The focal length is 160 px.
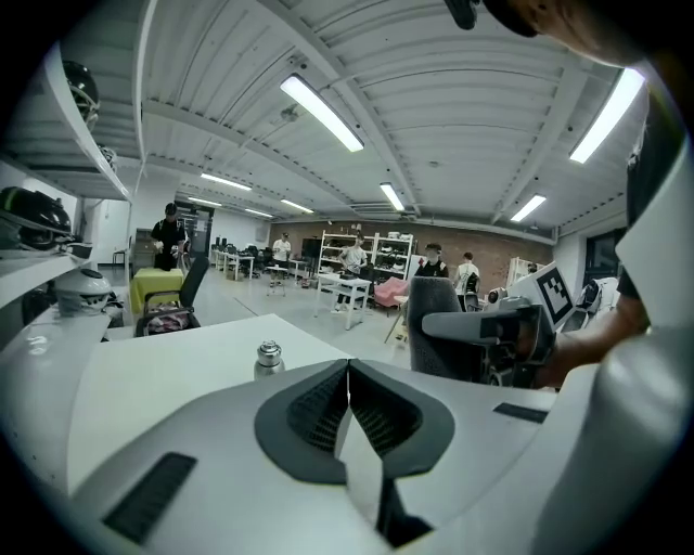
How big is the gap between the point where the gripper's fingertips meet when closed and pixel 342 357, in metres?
0.519

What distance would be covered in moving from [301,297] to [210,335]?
3493 millimetres

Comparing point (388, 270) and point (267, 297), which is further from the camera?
point (388, 270)

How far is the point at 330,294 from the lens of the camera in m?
4.659

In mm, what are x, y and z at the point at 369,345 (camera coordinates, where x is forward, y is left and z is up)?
(2184, -340, -942)

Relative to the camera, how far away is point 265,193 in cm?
429.8

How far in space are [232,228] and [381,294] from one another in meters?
5.204

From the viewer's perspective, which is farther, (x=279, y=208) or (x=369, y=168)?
(x=279, y=208)

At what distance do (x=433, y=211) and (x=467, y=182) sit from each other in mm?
1786

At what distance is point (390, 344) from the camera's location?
228.5 cm

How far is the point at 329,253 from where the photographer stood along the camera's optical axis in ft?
16.574

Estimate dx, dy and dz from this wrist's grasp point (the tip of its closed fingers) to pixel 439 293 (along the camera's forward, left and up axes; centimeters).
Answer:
(5.5, -9.6, 3.7)

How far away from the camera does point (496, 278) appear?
329.9 cm

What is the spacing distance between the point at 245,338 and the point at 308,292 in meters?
4.026

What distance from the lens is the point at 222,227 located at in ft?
15.107

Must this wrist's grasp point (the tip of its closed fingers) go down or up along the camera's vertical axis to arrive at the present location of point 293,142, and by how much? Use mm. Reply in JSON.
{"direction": "up", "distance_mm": 2286}

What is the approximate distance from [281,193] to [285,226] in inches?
51.34

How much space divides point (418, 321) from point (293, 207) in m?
5.736

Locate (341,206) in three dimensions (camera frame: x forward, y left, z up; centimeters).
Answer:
(481.8, 12.0, 221.4)

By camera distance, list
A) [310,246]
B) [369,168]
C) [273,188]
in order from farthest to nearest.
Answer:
[310,246] → [273,188] → [369,168]

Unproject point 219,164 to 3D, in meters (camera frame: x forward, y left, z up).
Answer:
(2.679, 2.793, 2.547)

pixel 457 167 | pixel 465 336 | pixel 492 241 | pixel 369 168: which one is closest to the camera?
pixel 465 336

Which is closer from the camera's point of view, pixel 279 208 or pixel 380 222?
pixel 380 222

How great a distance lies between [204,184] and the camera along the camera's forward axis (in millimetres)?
3577

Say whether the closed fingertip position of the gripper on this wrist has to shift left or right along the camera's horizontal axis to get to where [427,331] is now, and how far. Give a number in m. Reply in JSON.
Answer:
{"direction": "right", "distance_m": 0.074}

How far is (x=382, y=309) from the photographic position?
3.934 m

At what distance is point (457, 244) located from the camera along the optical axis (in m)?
3.766
